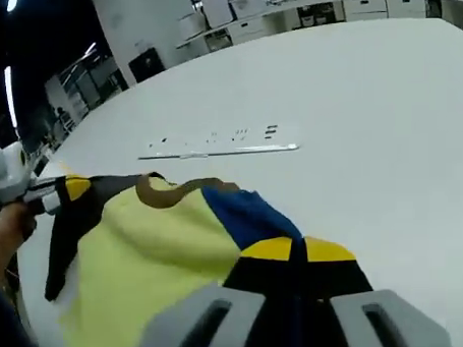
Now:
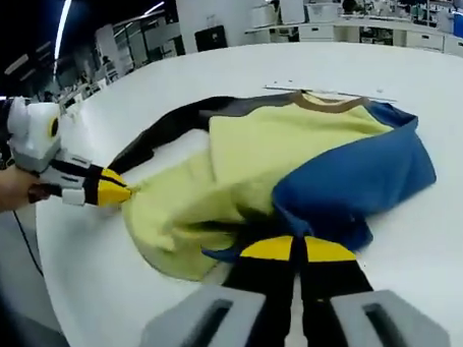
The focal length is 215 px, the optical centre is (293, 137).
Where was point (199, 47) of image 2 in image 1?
[137, 77]
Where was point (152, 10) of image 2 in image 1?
[91, 48]
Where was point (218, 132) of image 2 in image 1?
[82, 264]
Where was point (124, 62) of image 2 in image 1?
[78, 108]
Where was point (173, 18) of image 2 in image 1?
[107, 54]
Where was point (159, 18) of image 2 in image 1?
[100, 54]
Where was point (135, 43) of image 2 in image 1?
[84, 85]
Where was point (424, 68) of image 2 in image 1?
[358, 51]
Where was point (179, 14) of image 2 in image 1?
[111, 48]
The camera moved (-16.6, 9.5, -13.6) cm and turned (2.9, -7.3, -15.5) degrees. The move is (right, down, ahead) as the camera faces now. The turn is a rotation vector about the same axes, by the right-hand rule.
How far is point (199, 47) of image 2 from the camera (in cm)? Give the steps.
In image 1: (137, 77)
Lens distortion: too large to triangulate
Depth ≈ 245.8 cm
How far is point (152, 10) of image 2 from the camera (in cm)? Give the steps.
In image 1: (91, 48)
Lens distortion: too large to triangulate
Depth ≈ 435.7 cm
